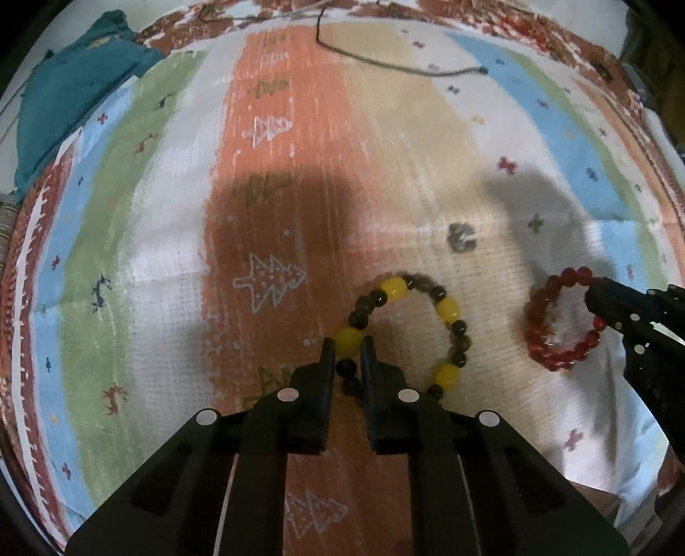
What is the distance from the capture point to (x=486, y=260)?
0.15 meters

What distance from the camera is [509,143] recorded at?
184mm

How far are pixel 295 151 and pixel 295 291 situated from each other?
0.11 meters

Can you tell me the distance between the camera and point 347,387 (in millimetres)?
125

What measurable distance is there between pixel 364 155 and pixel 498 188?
10.4cm

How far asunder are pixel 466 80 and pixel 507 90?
63mm

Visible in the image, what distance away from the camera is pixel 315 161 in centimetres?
17.1

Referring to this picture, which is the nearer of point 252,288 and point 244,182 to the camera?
point 252,288

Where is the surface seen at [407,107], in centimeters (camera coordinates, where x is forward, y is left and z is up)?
(19.2, -5.4, 15.5)

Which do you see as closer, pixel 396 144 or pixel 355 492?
pixel 355 492

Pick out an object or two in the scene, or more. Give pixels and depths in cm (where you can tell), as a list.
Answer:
- small silver ring [461,237]
- yellow-and-dark bead bracelet [447,309]
- black cable [385,64]
- teal cloth [72,98]
- striped cloth [171,239]: 14.9 cm

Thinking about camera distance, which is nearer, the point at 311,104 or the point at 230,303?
the point at 230,303

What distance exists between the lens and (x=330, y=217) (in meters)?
0.16

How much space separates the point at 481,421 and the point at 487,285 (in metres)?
0.11

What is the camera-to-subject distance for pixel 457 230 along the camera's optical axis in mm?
158

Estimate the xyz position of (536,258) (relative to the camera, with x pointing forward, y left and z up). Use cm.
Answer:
(15.3, -13.6, 1.7)

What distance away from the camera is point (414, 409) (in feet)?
0.23

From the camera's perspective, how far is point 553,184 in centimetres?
17.1
